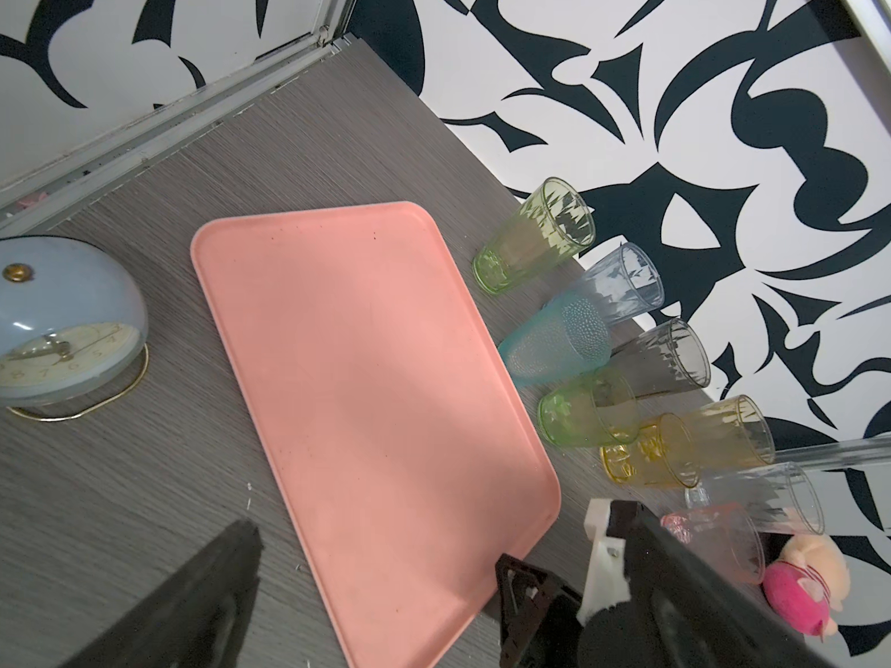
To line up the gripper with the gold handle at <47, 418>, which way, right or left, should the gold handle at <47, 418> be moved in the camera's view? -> right
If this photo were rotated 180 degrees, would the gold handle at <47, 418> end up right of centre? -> yes
